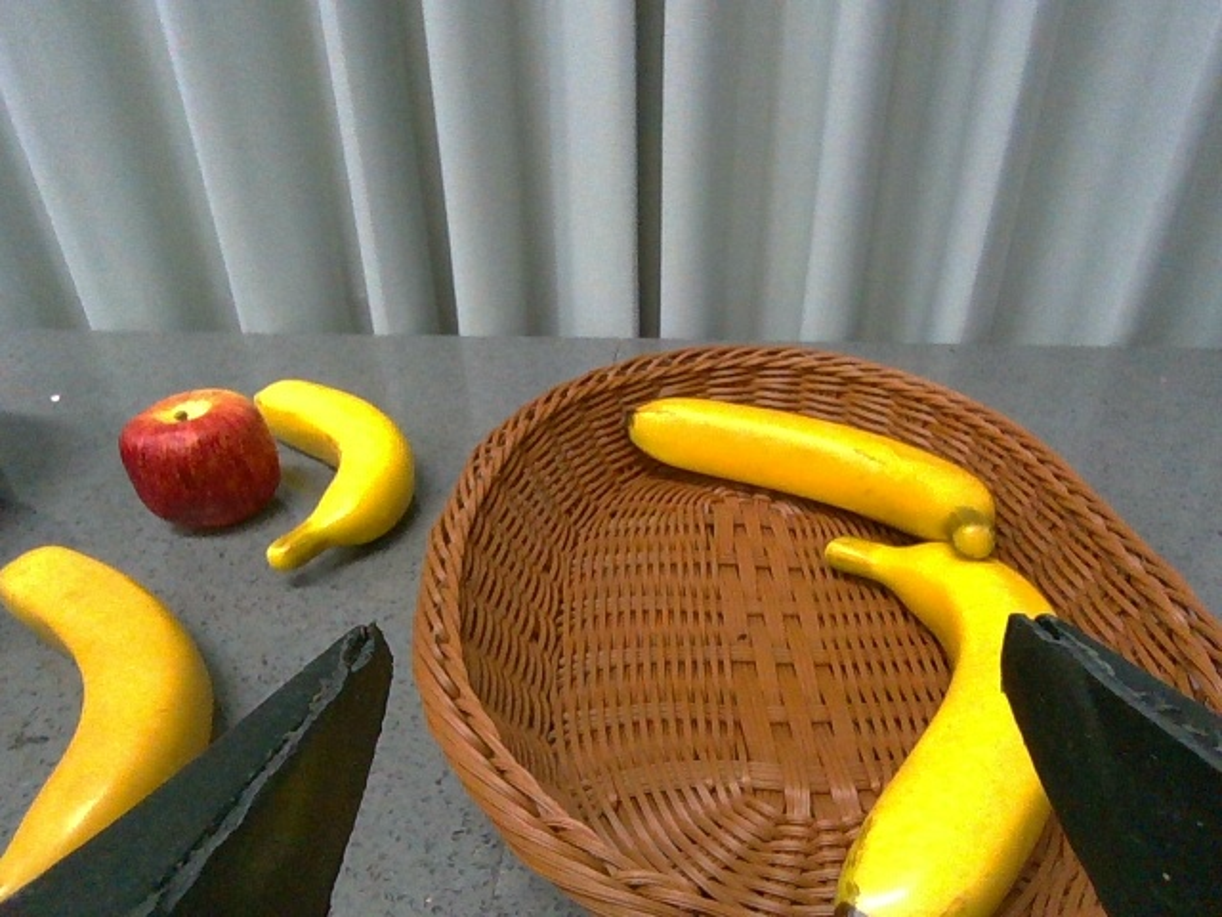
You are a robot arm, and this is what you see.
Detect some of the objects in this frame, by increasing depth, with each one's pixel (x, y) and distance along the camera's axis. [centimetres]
1. yellow banana: [961, 818], 19.0 cm
2. yellow banana: [147, 702], 24.8 cm
3. brown wicker basket: [653, 681], 28.5 cm
4. yellow banana: [911, 490], 33.0 cm
5. red apple: [203, 457], 36.4 cm
6. yellow banana: [371, 488], 36.9 cm

